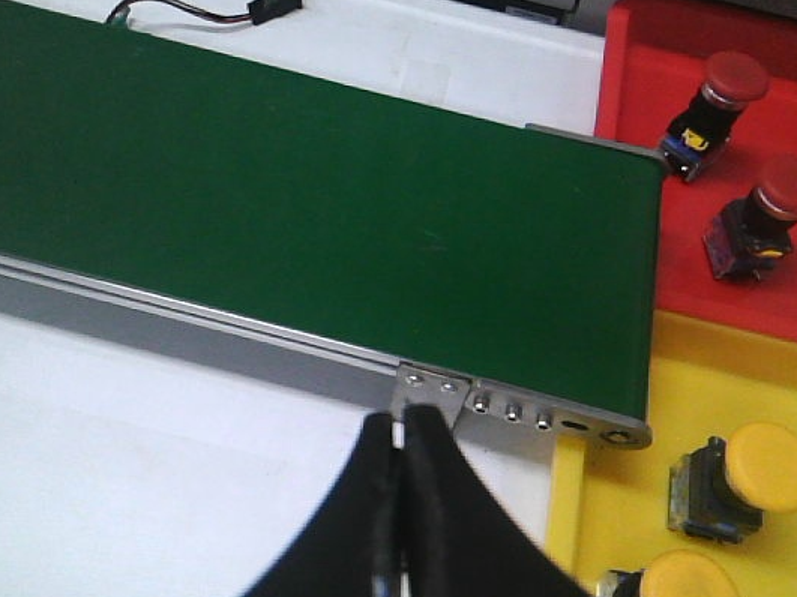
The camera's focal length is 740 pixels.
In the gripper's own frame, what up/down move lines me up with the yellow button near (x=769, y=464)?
112 millimeters down

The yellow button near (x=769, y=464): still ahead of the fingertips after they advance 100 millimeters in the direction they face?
yep

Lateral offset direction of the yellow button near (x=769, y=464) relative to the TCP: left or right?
right

